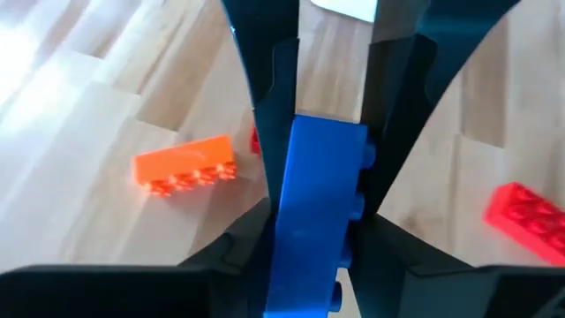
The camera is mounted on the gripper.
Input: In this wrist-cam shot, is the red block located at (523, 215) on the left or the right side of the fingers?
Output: right
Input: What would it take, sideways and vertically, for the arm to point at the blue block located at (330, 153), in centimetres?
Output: right by 0.3 cm, up by 3.1 cm
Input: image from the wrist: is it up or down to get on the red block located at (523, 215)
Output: down
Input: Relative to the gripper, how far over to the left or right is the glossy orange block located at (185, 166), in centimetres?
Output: left by 7.6 cm
